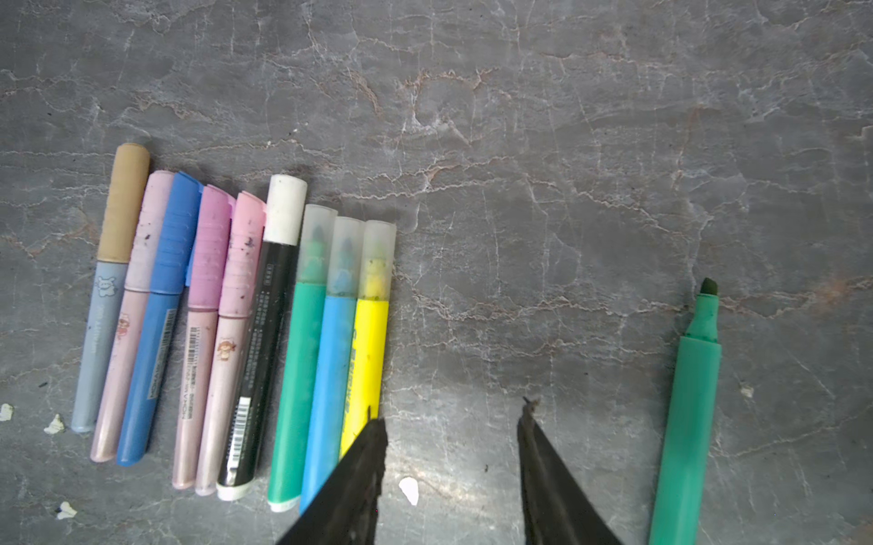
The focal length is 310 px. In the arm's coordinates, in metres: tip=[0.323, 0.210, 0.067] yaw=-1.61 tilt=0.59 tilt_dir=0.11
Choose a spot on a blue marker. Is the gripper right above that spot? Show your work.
Blue marker: at (180, 218)
Where the gripper would land: (455, 386)
Gap right in the image ≈ -0.138 m
Gap up in the image ≈ 0.078 m
Image right, in the arm's axes = (cos(yaw), sin(yaw)) = (cos(-1.61), sin(-1.61)) = (-0.039, -0.999)
Image up, in the arm's axes = (-sin(yaw), cos(yaw)) = (0.999, -0.039)
Move = gap right × image right + gap up × image up = -0.138 × (-0.039, -0.999) + 0.078 × (0.999, -0.039) = (0.083, 0.135) m
Goal = tip + move = (0.323, 0.210) + (0.083, 0.135) = (0.406, 0.345) m
Length of the move = √(0.083² + 0.135²) = 0.158 m
Lined up (within 0.02 m)? 0.158 ≥ 0.02, so no
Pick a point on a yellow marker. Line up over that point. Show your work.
Yellow marker: at (380, 233)
Where the gripper would land: (455, 386)
Gap right in the image ≈ -0.036 m
Gap up in the image ≈ 0.069 m
Image right, in the arm's axes = (cos(yaw), sin(yaw)) = (cos(-1.61), sin(-1.61)) = (-0.039, -0.999)
Image up, in the arm's axes = (-sin(yaw), cos(yaw)) = (0.999, -0.039)
Move = gap right × image right + gap up × image up = -0.036 × (-0.039, -0.999) + 0.069 × (0.999, -0.039) = (0.070, 0.033) m
Goal = tip + move = (0.323, 0.210) + (0.070, 0.033) = (0.393, 0.243) m
Length of the move = √(0.070² + 0.033²) = 0.077 m
Already lined up (within 0.02 m)? 0.077 ≥ 0.02, so no
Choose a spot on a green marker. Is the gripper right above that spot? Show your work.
Green marker: at (695, 381)
Where the gripper would land: (455, 386)
Gap right in the image ≈ 0.103 m
Gap up in the image ≈ 0.007 m
Image right, in the arm's axes = (cos(yaw), sin(yaw)) = (cos(-1.61), sin(-1.61)) = (-0.039, -0.999)
Image up, in the arm's axes = (-sin(yaw), cos(yaw)) = (0.999, -0.039)
Move = gap right × image right + gap up × image up = 0.103 × (-0.039, -0.999) + 0.007 × (0.999, -0.039) = (0.003, -0.103) m
Goal = tip + move = (0.323, 0.210) + (0.003, -0.103) = (0.326, 0.107) m
Length of the move = √(0.003² + (-0.103)²) = 0.103 m
Lined up (within 0.02 m)? 0.103 ≥ 0.02, so no
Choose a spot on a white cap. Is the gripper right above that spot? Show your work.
White cap: at (286, 197)
Where the gripper would land: (455, 386)
Gap right in the image ≈ -0.081 m
Gap up in the image ≈ 0.086 m
Image right, in the arm's axes = (cos(yaw), sin(yaw)) = (cos(-1.61), sin(-1.61)) = (-0.039, -0.999)
Image up, in the arm's axes = (-sin(yaw), cos(yaw)) = (0.999, -0.039)
Move = gap right × image right + gap up × image up = -0.081 × (-0.039, -0.999) + 0.086 × (0.999, -0.039) = (0.089, 0.078) m
Goal = tip + move = (0.323, 0.210) + (0.089, 0.078) = (0.412, 0.288) m
Length of the move = √(0.089² + 0.078²) = 0.118 m
Lined up (within 0.02 m)? 0.118 ≥ 0.02, so no
